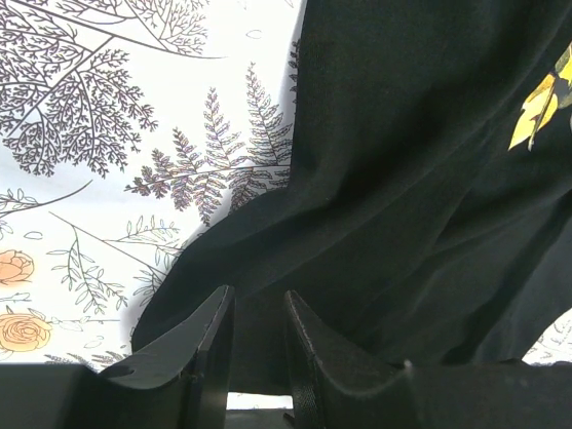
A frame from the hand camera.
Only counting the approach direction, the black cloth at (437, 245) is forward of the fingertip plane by 6.3 cm.
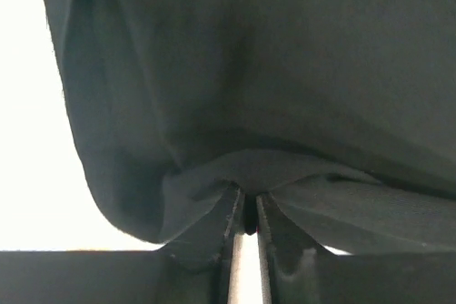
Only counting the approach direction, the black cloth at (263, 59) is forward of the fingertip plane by 5.6 cm.
